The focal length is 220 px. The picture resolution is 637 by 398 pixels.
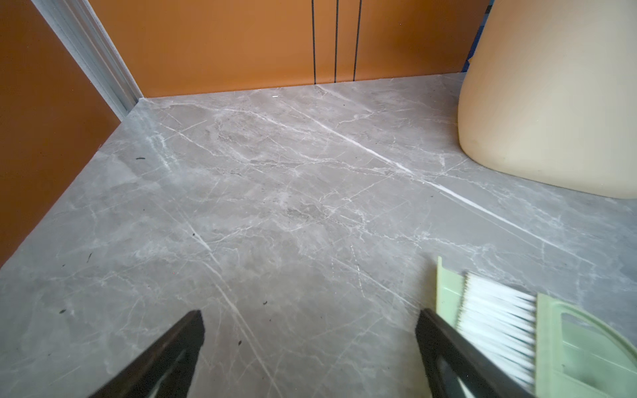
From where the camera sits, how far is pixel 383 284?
17.2cm

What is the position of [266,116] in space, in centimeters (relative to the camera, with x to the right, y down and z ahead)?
(-6.5, -10.8, 32.9)

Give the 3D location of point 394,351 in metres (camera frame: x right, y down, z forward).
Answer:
(0.055, 0.096, 0.146)

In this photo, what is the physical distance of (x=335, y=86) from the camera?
377mm

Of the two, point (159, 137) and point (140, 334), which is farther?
point (159, 137)

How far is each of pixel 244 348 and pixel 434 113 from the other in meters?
0.34

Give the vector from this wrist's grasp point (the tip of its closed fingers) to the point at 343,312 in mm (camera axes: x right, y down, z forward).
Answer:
(24, 29, 67)

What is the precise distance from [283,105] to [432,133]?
0.708 ft

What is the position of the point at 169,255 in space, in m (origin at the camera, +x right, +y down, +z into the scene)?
(-0.125, 0.050, 0.198)

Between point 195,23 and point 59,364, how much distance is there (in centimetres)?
40.5

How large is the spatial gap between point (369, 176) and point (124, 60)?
1.445ft

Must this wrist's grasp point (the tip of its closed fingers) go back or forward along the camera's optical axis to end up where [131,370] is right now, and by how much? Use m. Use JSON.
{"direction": "back", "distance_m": 0.031}

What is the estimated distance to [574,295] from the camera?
0.534 feet

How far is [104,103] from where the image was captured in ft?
1.20

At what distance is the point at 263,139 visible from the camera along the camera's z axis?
0.967 ft

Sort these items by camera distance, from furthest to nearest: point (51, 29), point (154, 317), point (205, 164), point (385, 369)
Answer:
point (51, 29) → point (205, 164) → point (154, 317) → point (385, 369)

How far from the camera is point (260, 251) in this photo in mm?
195

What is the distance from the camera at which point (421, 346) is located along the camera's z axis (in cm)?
9.0

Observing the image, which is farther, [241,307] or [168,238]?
[168,238]

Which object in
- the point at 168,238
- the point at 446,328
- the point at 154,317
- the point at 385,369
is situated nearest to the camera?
the point at 446,328

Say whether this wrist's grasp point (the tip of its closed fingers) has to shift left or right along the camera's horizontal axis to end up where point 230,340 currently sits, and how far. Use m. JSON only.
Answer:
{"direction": "left", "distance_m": 0.055}

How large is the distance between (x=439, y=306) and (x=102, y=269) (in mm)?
274

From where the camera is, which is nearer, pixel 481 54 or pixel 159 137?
pixel 481 54

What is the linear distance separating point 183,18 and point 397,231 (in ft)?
1.36

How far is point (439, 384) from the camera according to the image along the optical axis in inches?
3.09

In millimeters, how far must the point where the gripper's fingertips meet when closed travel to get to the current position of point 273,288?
88

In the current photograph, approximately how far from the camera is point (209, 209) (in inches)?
8.94
